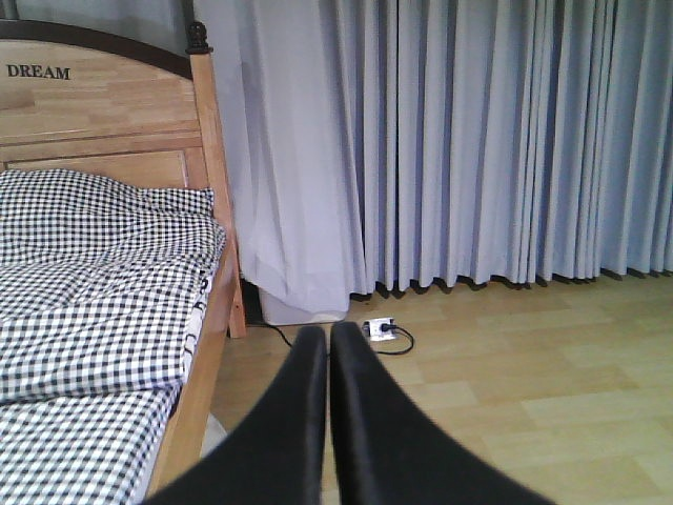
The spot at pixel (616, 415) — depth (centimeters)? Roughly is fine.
around 148 centimetres
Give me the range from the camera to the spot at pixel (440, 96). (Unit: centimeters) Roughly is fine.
around 198 centimetres
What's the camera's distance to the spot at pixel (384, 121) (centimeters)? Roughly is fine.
around 198 centimetres
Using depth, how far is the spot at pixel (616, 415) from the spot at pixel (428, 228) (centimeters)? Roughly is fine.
around 92 centimetres
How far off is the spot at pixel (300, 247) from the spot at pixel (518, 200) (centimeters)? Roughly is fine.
around 90 centimetres
